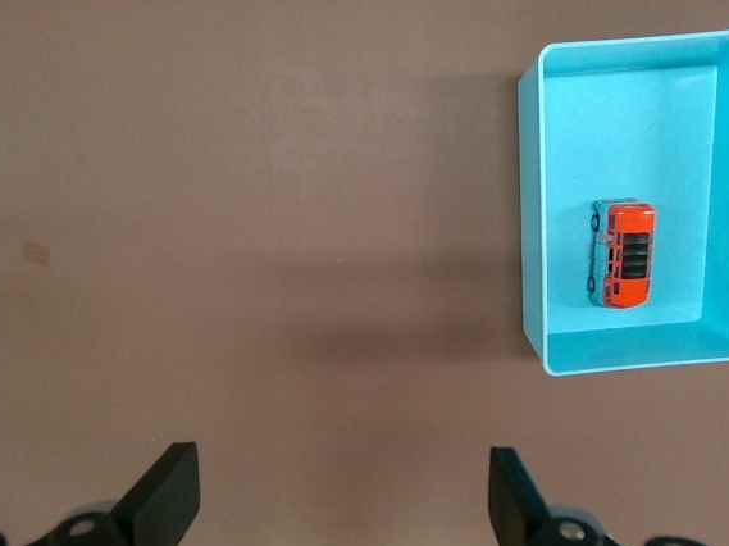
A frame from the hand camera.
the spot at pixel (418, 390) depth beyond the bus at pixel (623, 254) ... 103 millimeters
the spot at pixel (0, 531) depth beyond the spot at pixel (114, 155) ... 87 millimeters
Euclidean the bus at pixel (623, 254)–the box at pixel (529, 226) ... 100 millimeters
